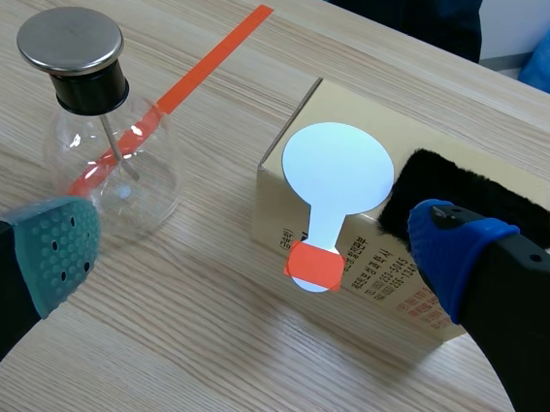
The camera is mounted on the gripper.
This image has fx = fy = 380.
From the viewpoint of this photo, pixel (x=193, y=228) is 330 millimeters away.
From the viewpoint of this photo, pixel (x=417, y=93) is 447 millimeters away.
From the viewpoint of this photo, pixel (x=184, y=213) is 336 millimeters away.
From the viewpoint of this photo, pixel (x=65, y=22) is 205 millimeters away.
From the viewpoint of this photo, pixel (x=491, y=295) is 80 millimeters away.
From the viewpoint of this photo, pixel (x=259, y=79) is 431 millimeters away.
